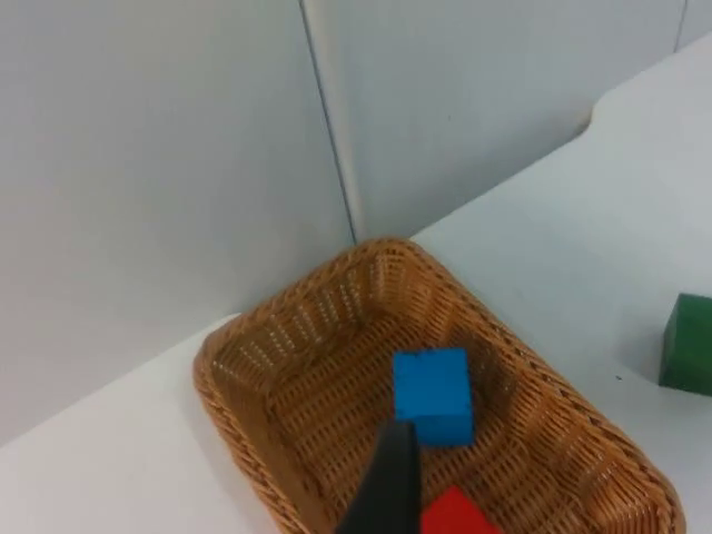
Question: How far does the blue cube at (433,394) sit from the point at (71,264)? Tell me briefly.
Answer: The distance is about 10.3 inches.

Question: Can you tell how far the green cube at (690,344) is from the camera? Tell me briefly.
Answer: Its depth is about 18.0 inches.

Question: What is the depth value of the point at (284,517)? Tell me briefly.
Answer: I'd estimate 16.1 inches.

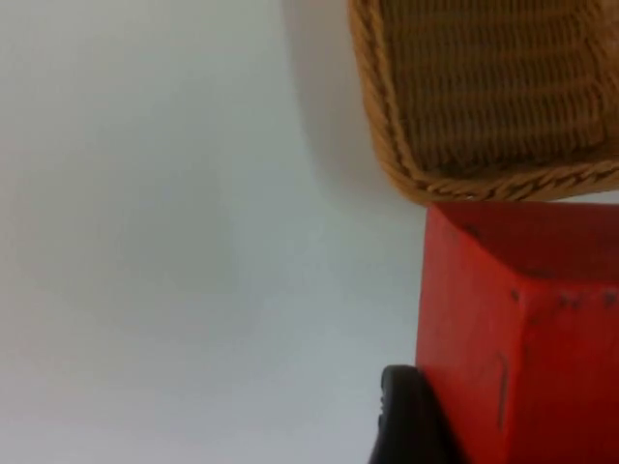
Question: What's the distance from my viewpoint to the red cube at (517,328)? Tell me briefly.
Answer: That's 2.9 inches.

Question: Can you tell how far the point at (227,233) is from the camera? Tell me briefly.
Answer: Roughly 12.7 inches.

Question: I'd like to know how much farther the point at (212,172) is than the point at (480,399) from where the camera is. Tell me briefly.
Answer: 9.6 inches more distance.

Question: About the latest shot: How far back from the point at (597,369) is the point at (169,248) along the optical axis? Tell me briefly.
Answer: The point at (169,248) is 9.5 inches farther back.

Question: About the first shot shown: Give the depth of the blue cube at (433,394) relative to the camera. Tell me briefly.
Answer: I'd estimate 17.6 inches.

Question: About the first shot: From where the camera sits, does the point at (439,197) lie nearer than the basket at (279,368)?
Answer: no

